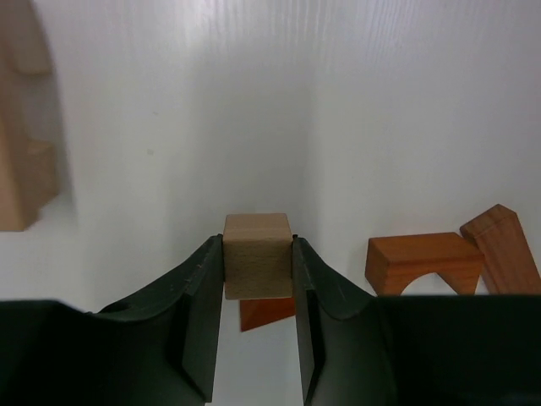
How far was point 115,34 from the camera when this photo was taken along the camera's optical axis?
0.15 metres

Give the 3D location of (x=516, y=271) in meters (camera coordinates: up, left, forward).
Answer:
(-0.044, -0.159, 0.215)

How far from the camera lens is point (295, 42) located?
16.1cm

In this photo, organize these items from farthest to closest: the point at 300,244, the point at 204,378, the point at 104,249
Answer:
the point at 104,249 → the point at 300,244 → the point at 204,378

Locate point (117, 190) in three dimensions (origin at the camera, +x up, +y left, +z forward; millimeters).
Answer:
(7, 84, 179)

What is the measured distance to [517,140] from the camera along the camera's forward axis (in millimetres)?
194

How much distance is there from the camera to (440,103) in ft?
0.59

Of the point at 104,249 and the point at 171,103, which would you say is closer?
the point at 171,103

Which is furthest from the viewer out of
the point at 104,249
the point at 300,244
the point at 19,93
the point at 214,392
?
the point at 214,392

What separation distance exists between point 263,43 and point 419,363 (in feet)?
0.53

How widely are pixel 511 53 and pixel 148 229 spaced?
0.723 feet

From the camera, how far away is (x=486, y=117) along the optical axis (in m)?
0.19

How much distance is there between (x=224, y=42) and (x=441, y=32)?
4.32 inches

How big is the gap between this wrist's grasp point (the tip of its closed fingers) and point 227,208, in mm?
48

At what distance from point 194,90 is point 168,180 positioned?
0.05 meters

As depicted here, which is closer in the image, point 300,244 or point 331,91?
point 300,244

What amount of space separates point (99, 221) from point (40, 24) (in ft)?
0.32

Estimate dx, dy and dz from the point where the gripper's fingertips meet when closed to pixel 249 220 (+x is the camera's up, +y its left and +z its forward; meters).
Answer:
(0.011, 0.004, 0.005)

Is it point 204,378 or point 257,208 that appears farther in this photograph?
point 257,208

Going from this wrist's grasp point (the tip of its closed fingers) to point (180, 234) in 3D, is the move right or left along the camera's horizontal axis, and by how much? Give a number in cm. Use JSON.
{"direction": "left", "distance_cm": 4.7}

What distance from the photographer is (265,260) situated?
14.0 centimetres

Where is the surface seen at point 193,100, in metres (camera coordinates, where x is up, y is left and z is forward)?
(0.052, 0.040, 0.166)

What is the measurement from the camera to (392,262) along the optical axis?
0.18 metres

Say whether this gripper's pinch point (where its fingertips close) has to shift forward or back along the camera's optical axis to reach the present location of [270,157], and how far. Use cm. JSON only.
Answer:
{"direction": "forward", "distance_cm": 3.2}

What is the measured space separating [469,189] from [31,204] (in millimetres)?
234

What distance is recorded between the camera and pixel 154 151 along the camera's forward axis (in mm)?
173

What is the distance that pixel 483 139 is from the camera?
0.629ft
